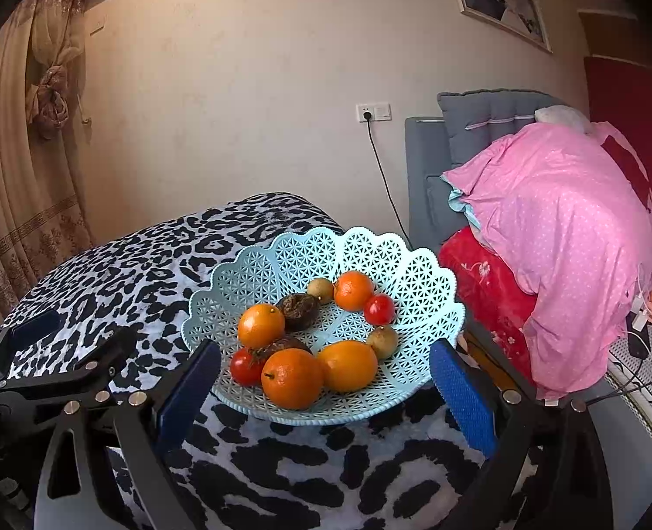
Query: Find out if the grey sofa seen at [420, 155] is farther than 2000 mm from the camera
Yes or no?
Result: no
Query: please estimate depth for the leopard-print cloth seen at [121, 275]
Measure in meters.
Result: 0.363 m
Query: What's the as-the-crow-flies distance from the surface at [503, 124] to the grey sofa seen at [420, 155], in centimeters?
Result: 53.5 cm
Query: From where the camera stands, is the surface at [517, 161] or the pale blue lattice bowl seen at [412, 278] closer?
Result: the pale blue lattice bowl seen at [412, 278]
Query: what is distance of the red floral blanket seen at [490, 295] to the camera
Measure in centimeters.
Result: 86.5 cm
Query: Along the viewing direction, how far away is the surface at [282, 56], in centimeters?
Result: 92.4 cm
